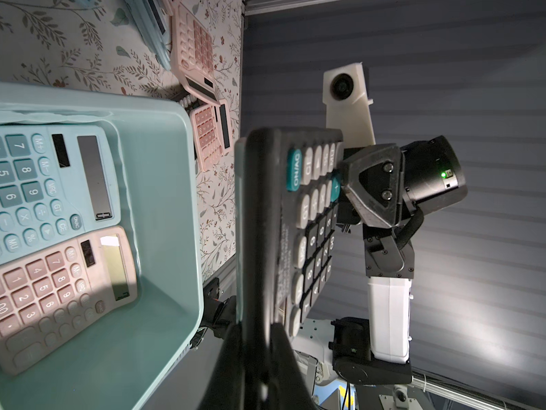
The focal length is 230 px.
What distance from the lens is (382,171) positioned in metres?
0.191

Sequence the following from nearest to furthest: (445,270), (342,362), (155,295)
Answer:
(155,295)
(342,362)
(445,270)

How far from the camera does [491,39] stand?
1.830 ft

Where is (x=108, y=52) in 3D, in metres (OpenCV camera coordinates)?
(-0.221, -0.191, 0.289)

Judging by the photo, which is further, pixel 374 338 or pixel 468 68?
pixel 468 68

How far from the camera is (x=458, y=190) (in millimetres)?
256

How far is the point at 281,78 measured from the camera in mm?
698

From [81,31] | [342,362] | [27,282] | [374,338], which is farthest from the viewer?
[342,362]

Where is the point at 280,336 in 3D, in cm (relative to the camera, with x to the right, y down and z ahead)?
(0.2, 4.2, 8.0)

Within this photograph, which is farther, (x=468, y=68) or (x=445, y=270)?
(x=445, y=270)

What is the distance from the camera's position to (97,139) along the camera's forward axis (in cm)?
25.7

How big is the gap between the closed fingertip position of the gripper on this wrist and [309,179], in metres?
0.065

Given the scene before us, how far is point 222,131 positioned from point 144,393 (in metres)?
0.465

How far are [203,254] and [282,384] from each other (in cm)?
55.2

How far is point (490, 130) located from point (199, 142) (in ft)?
2.209

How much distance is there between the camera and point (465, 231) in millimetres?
646

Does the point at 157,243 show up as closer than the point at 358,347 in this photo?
Yes

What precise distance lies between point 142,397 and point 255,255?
0.864 feet

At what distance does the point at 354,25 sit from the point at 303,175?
709 millimetres

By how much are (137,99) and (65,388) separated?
0.278 m

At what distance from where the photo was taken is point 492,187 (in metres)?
0.611

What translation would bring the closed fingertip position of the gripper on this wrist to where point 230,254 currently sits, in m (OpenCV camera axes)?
(-0.129, 0.099, 0.638)

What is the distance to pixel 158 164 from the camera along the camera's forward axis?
0.281m

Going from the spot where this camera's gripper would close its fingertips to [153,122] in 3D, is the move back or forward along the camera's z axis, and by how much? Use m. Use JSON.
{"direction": "forward", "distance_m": 0.156}

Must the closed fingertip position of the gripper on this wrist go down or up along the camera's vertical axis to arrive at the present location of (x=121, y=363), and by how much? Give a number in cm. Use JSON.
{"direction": "down", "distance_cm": 12.0}

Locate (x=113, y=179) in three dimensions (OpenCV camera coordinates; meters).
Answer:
(-0.207, -0.031, 0.280)

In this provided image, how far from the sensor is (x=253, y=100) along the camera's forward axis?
2.411 ft
